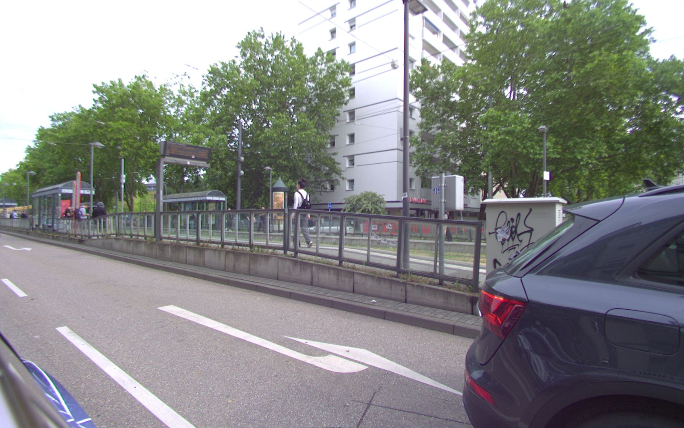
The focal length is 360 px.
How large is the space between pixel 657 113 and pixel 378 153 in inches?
936

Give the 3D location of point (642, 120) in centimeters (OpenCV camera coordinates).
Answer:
(2267, -666, 2636)

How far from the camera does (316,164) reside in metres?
41.6

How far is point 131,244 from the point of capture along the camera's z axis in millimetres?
12580

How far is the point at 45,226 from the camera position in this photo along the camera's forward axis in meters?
24.0

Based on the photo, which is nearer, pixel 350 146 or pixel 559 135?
pixel 559 135

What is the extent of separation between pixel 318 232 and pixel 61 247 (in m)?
16.8

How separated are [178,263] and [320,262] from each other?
17.8 ft

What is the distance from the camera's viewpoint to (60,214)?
68.3 ft

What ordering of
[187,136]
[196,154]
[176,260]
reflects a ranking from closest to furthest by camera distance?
[176,260] < [196,154] < [187,136]

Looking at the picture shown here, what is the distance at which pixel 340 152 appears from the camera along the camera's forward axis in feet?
147

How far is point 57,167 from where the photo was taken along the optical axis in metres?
61.3

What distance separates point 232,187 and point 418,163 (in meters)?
24.6

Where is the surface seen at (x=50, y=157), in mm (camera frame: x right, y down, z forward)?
(-46003, -8612, 57181)

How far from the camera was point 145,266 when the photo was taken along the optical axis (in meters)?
10.4

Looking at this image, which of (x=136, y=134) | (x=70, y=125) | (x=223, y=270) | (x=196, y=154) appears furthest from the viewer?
(x=70, y=125)

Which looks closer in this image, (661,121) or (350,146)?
(661,121)

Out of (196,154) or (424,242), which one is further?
(424,242)

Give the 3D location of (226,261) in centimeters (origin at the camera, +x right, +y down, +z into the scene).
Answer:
(-264, 113, 849)

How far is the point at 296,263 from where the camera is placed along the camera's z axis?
6.86m

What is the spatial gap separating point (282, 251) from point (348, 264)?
2.21 meters

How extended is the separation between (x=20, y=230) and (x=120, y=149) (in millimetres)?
15828

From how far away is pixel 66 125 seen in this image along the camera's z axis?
50.5 metres
